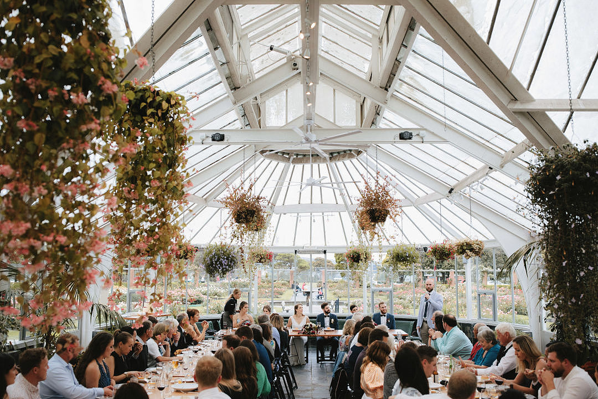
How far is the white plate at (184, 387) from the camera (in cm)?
499.6
